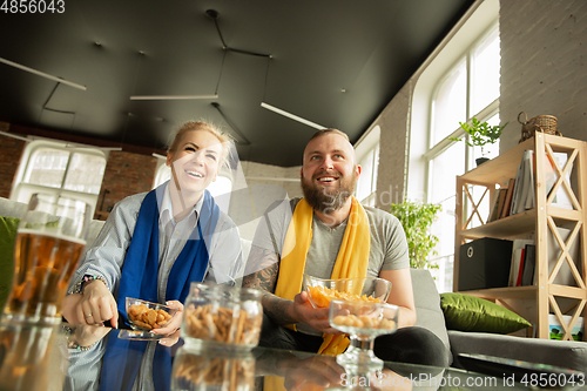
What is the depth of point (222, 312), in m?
0.573
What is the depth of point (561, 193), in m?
2.340
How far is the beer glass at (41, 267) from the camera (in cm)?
53.3
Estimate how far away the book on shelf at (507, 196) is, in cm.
262.1
